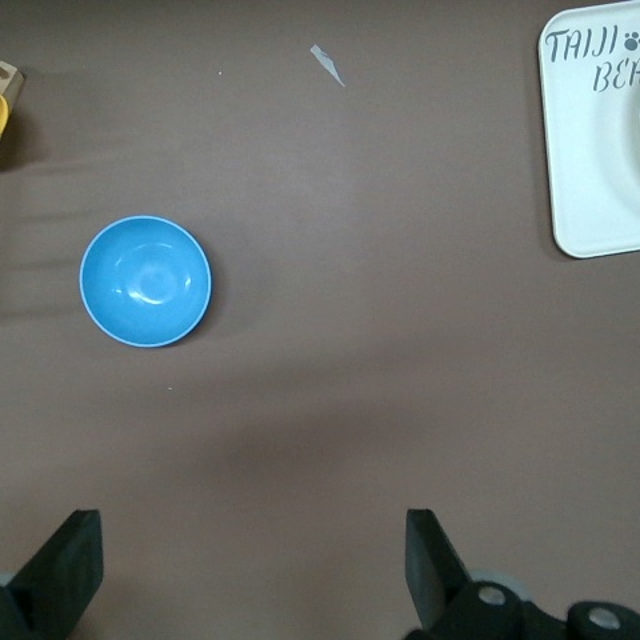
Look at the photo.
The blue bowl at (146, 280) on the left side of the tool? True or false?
True
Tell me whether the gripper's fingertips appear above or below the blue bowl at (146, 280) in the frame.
Below
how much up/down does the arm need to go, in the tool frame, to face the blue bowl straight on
Up: 76 mm
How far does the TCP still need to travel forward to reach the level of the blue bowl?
412 mm
